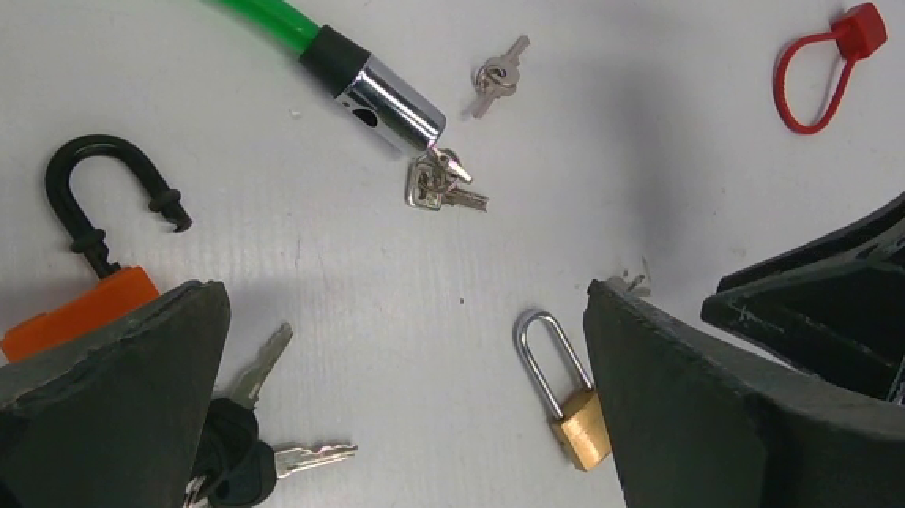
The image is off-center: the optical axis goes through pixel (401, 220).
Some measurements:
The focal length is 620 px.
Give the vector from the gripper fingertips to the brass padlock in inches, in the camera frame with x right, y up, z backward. [3.1, -2.9, -4.8]
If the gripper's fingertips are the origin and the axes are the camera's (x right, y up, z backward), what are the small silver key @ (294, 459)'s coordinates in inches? [-1.5, -2.6, -2.6]
